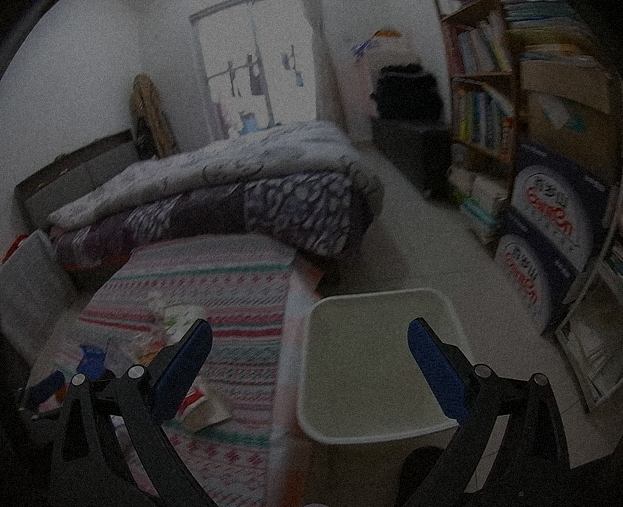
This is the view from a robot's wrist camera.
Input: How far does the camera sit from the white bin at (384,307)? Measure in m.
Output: 0.371
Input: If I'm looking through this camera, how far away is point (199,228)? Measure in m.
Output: 0.631
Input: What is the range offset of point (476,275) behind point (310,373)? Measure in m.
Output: 0.400
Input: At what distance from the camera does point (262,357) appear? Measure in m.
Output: 0.299
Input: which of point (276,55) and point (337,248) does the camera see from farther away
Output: point (276,55)
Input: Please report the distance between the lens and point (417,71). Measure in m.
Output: 1.297
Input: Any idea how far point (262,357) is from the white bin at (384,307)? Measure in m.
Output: 0.203
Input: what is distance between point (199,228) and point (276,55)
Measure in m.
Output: 2.405
